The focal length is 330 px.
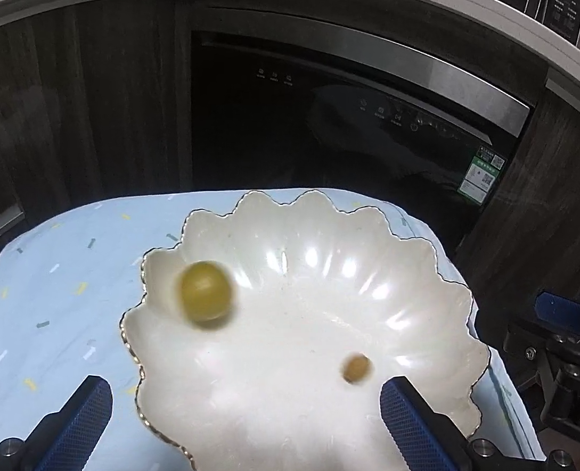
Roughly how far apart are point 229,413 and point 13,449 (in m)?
0.189

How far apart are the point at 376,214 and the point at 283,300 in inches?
4.99

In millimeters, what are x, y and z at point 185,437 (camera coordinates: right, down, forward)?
(-61, 120, 161)

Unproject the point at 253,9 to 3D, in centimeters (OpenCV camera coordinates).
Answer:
(-4.4, -38.8, 45.7)

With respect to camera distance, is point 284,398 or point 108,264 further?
point 108,264

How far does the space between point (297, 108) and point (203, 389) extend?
46.5 cm

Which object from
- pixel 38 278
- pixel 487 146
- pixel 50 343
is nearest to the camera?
pixel 50 343

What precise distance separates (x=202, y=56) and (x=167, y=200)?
35.6 cm

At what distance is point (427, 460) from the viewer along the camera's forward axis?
67 millimetres

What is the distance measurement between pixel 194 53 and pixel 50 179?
14.44 inches

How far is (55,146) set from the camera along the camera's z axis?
0.447 m

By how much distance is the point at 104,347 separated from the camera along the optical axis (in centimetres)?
23.5

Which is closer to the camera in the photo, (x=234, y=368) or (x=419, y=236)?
(x=234, y=368)

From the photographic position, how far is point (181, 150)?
0.729 metres

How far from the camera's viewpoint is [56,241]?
0.311 meters

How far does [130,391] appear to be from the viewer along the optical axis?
0.213 m

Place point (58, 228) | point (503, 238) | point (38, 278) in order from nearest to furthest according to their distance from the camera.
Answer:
point (38, 278)
point (58, 228)
point (503, 238)

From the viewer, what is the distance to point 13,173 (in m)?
0.389

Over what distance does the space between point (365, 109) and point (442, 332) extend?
34.7cm

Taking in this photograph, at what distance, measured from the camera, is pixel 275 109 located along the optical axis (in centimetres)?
55.7

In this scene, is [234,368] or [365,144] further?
[365,144]

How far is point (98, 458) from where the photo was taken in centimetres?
16.6

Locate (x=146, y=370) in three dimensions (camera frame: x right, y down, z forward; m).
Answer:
(-0.091, 0.085, 0.181)
